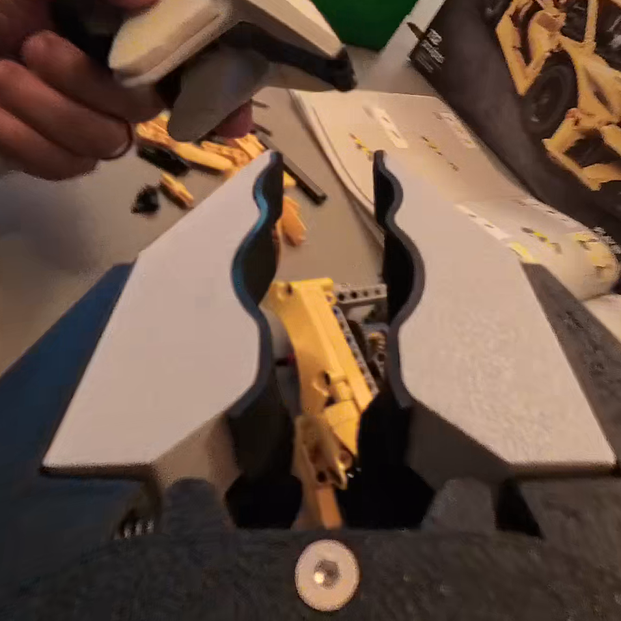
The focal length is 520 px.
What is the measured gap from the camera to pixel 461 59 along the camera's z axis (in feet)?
1.67

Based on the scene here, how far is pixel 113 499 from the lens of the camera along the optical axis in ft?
0.22

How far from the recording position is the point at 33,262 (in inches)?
10.56

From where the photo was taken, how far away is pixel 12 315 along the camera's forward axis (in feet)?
0.82

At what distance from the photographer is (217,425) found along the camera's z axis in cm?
7.2

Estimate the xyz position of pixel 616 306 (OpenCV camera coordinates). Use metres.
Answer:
(0.234, -0.007, 0.395)

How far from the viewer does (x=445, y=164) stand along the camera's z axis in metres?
0.46

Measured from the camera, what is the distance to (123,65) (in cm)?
16.2

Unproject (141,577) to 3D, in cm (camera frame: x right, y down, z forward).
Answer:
(-1.6, 2.4, 5.6)

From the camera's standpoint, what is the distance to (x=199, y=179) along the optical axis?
0.34m

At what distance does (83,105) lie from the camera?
20.0 centimetres
